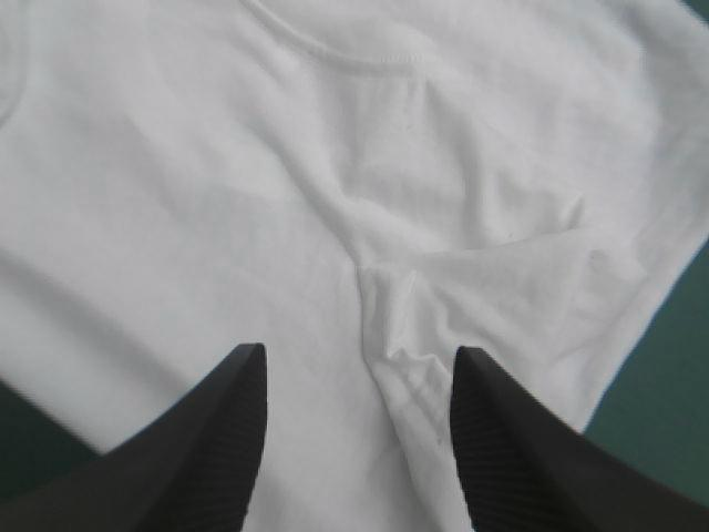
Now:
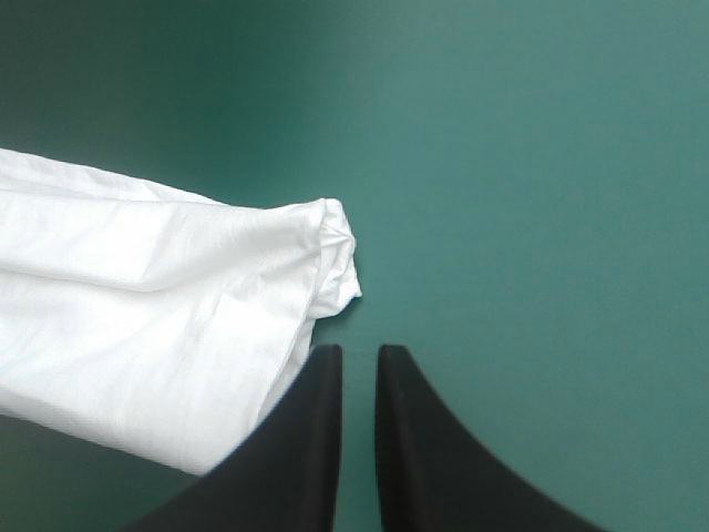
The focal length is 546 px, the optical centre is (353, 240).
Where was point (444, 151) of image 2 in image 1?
out of view
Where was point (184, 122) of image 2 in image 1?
out of view
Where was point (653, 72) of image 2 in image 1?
out of view
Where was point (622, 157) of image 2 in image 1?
out of view
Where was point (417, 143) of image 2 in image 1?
out of view
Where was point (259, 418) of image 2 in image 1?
[579, 419]
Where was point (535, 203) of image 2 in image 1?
out of view
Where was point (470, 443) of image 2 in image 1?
on the gripper
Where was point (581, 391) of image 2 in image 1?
out of view
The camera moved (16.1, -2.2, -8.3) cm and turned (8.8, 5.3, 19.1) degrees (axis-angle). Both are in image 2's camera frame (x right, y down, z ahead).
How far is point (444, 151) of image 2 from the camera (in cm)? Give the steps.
Match in image 1: out of view, so can't triangulate
Depth by eye ≈ 37.5 cm
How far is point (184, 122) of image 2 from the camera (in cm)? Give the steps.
Match in image 1: out of view, so can't triangulate
Depth by eye ≈ 39.6 cm
